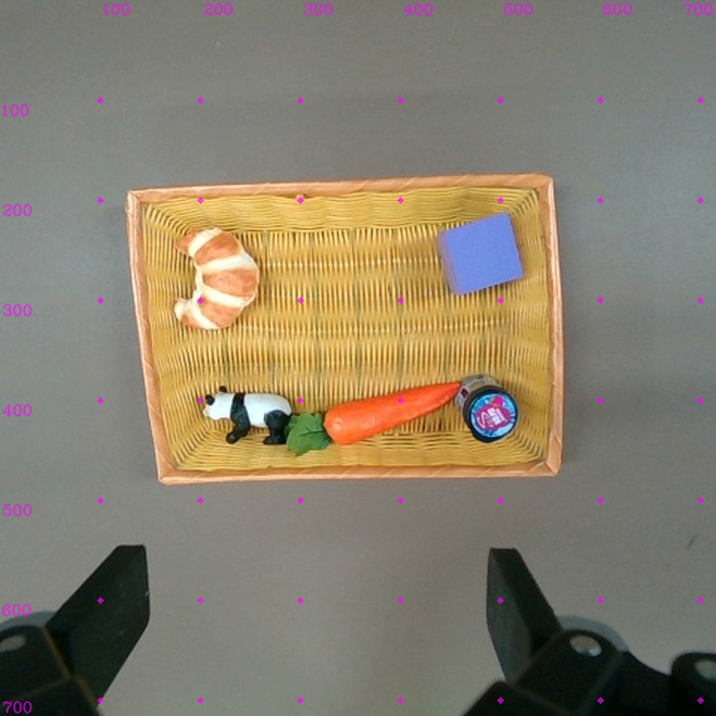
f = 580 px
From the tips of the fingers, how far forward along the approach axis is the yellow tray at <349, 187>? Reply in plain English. Roughly 15.2 in.
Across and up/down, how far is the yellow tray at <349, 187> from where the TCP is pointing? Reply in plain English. I'd say 0.2 in right and 7.6 in up.
